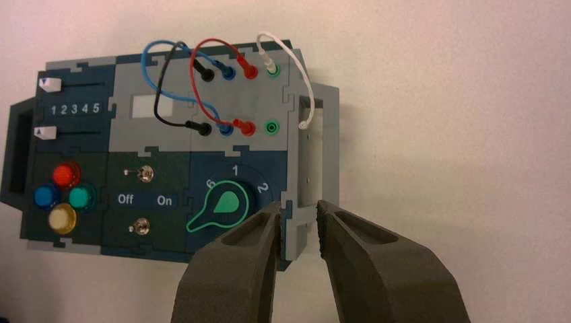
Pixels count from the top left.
- direct distance the pale counter @ [438, 155]–the grey handle @ [330, 150] (millimetres): 143
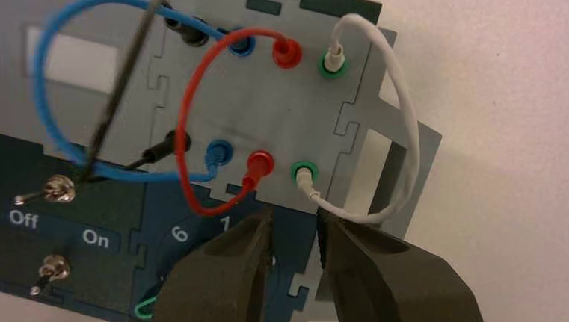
- direct distance point [25, 225]–point [565, 152] (millimetres): 373
